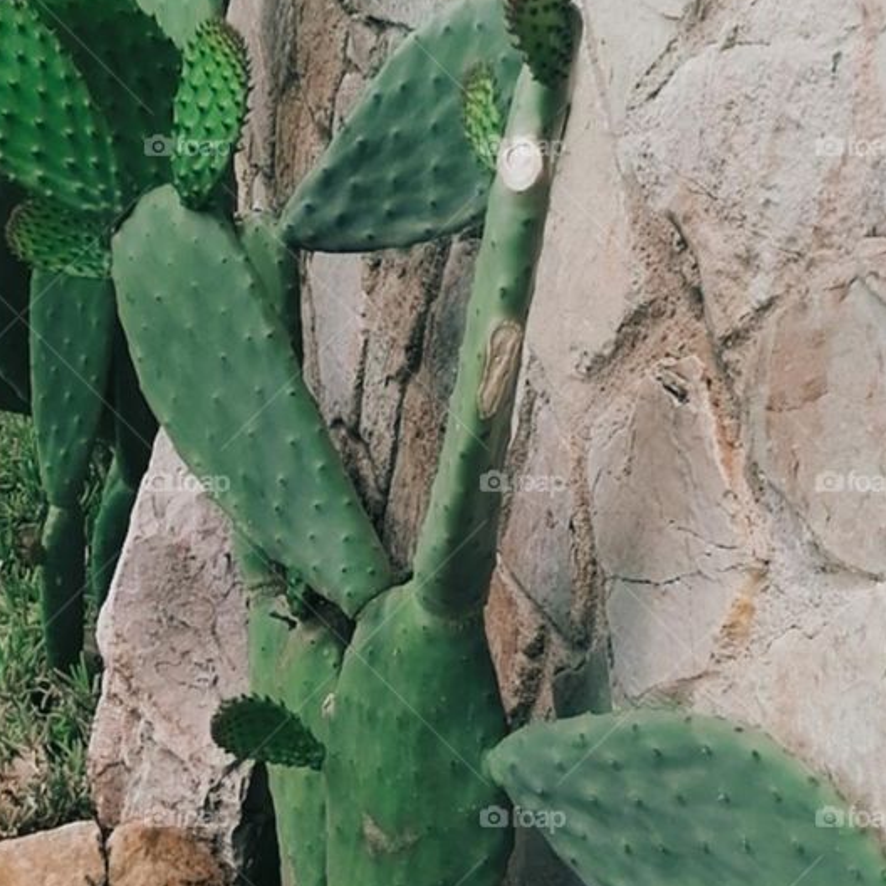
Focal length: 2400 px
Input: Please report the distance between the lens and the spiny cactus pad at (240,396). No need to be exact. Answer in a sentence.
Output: It's 1.7m away.
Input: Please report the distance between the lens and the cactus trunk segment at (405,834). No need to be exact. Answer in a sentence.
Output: It's 1.6m away.
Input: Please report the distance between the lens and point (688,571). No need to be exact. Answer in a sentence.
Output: It's 1.4m away.
